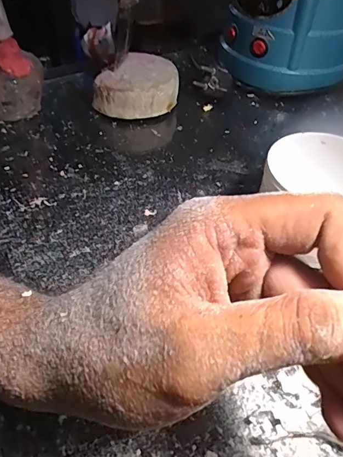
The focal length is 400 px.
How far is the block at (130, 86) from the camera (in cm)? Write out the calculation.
Endpoints: (93, 86), (178, 86)
Real span ~ 9.1 cm
Apparent span = 178 - 93 = 85 px
Distance from the camera = focal length * real span / apparent span = 400 * 9.1 / 85 = 42.8 cm
